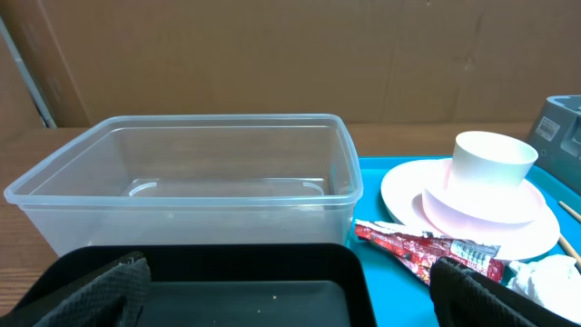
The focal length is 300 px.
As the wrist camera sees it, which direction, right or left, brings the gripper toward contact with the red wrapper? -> Right.
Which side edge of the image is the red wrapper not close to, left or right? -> Left.
